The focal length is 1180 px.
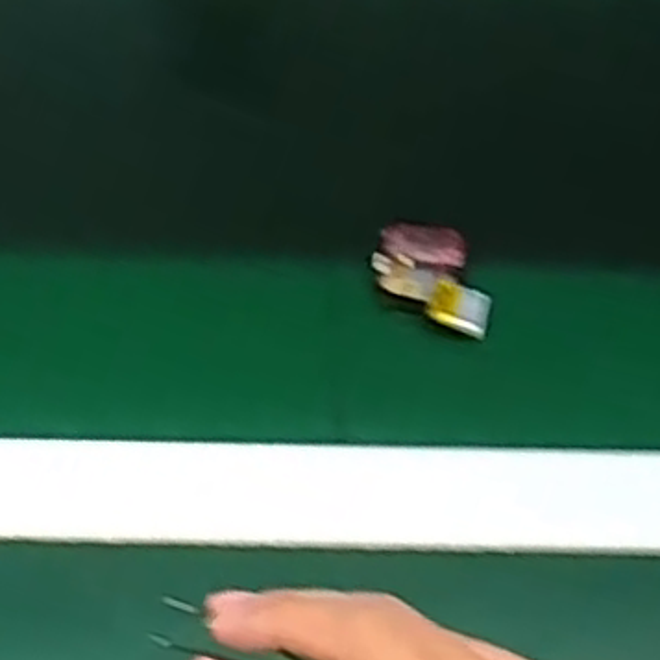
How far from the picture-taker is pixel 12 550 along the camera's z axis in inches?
15.96

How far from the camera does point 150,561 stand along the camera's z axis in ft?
1.348

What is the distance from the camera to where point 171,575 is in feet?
1.342

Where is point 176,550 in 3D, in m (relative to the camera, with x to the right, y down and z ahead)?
(-0.055, 0.079, 0.414)

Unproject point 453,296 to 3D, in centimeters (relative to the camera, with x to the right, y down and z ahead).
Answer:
(5.0, -1.3, 48.2)

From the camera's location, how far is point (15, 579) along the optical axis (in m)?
0.401

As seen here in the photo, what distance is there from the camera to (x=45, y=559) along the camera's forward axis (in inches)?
16.00

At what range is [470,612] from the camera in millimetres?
426

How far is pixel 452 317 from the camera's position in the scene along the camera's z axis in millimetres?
479

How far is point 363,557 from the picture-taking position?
0.429 m

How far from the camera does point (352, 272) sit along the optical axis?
0.486 metres

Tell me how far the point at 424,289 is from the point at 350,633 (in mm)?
225

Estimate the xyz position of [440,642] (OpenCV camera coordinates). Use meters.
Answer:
(0.028, 0.081, 0.301)
